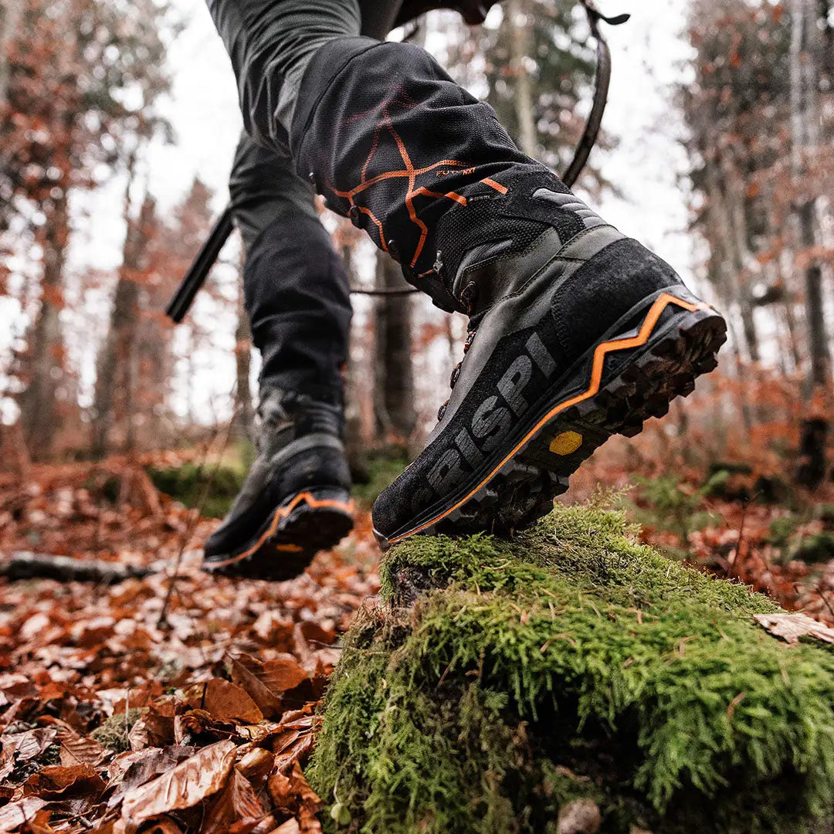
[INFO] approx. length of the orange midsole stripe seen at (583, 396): 28 cm
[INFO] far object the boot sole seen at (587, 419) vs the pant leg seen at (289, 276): the pant leg
